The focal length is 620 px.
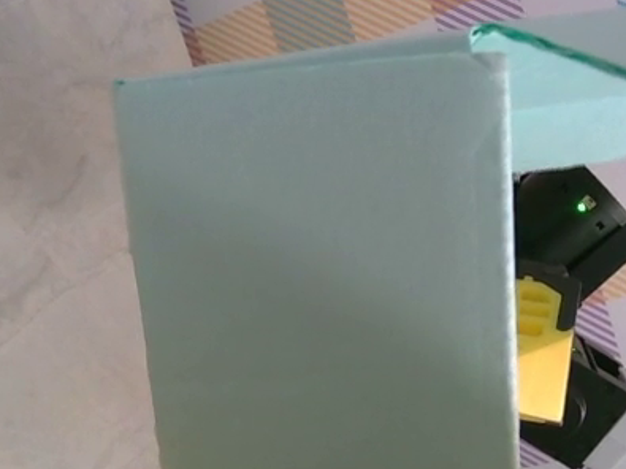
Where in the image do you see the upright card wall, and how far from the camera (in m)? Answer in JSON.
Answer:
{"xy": [324, 373], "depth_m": 0.066}

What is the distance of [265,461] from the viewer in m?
0.07

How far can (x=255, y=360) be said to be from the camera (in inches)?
2.61

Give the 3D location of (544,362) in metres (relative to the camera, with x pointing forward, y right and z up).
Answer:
(0.203, 0.078, -0.043)

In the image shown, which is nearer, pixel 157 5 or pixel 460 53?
pixel 460 53

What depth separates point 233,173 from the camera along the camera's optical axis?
65 mm

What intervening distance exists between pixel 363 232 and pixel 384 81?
0.049 feet

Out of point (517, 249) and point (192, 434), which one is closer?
point (192, 434)

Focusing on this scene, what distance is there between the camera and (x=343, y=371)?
0.214 ft

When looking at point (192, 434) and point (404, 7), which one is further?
point (404, 7)

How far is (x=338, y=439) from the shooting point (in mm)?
66

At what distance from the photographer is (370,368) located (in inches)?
2.56

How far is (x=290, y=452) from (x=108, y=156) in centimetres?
45.0

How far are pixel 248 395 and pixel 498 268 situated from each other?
3.0 cm

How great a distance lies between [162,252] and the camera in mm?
66

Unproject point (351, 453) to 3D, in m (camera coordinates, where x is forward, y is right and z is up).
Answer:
(0.066, 0.004, -0.024)

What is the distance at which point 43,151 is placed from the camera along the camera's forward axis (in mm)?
415

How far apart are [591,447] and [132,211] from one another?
0.34 m
